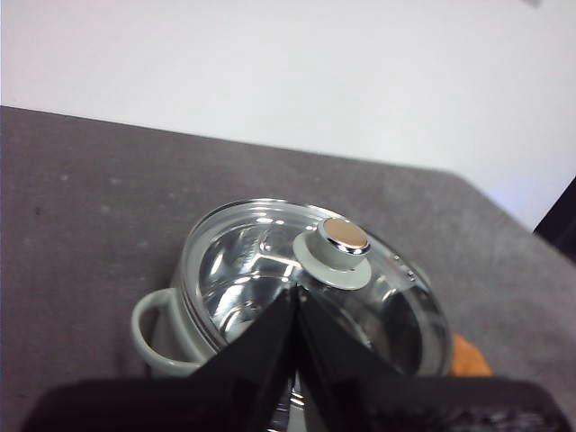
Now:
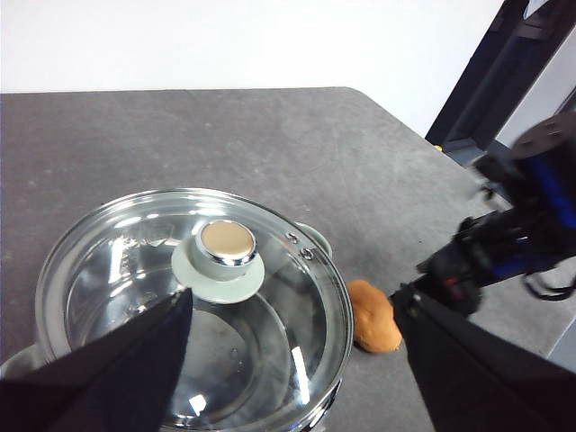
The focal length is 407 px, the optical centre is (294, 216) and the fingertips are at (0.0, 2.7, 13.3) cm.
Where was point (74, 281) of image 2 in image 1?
[213, 253]
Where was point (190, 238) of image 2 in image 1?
[311, 234]
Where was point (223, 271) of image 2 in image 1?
[338, 256]
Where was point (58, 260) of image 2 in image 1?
[202, 230]
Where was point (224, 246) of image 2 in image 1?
[342, 237]
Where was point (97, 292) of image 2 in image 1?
[224, 274]
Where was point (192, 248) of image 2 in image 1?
[311, 240]
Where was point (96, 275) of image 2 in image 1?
[226, 262]
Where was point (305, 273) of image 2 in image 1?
[401, 295]
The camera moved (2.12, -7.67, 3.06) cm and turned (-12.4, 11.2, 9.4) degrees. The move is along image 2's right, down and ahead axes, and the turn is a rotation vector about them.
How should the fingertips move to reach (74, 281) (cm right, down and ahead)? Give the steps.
In image 1: (213, 253)
Lens distortion: small
Corrected for the turn = (213, 253) rotated by (12.4, -11.2, -9.4) degrees = (126, 185)
Disparity in y = 185 − 281 = -96 px
Pixels from centre = 185 − 216 = -31 px
Depth = (focal length × move down − pixels from centre × move ahead) ÷ disparity = (407 × (-7.67) − (-31) × 3.06) ÷ (-96) = (-3121.69 − (-94.86)) ÷ (-96) = -3026.83 ÷ (-96) = 31.5 cm
Right of the camera ≈ -16.8 cm
Down from the camera ≈ 5.0 cm
From the fingertips = (right, down, depth) − fingertips = (-16.8, 5.0, 31.5) − (0.0, 2.7, 13.3) = (-16.8, 2.3, 18.2) cm
Between the fingers? no
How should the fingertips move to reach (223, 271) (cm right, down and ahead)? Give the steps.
In image 1: (338, 256)
Lens distortion: small
Corrected for the turn = (338, 256) rotated by (12.4, -11.2, -9.4) degrees = (257, 167)
Disparity in y = 167 − 271 = -104 px
Pixels from centre = 167 − 216 = -49 px
Depth = (focal length × move down − pixels from centre × move ahead) ÷ disparity = (407 × (-7.67) − (-49) × 3.06) ÷ (-104) = (-3121.69 − (-149.94)) ÷ (-104) = -2971.75 ÷ (-104) = 28.6 cm
Right of the camera = (x − centre x) × depth ÷ focal length = (223 − 294) × 28.6 ÷ 407 = -5.0 cm
Down from the camera = (y − centre y) × depth ÷ focal length = (271 − 216) × 28.6 ÷ 407 = 3.9 cm
From the fingertips = (right, down, depth) − fingertips = (-5.0, 3.9, 28.6) − (0.0, 2.7, 13.3) = (-5.0, 1.2, 15.3) cm
Between the fingers? no
